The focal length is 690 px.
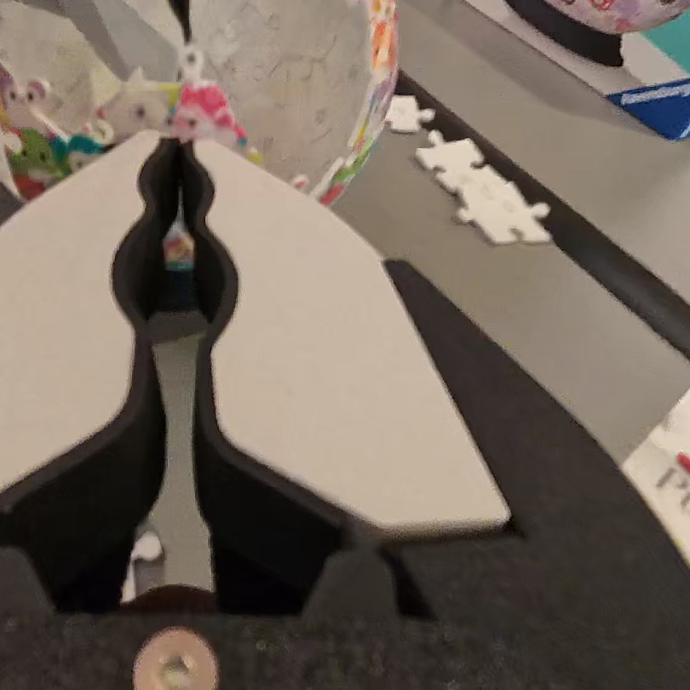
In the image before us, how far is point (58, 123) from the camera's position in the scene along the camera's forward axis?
14.3 centimetres

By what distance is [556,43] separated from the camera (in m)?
0.374

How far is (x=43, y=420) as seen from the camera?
70 millimetres

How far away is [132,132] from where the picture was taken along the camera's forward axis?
0.141 metres

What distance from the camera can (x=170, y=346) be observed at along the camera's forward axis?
0.213 metres

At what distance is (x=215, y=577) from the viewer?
18.0 cm
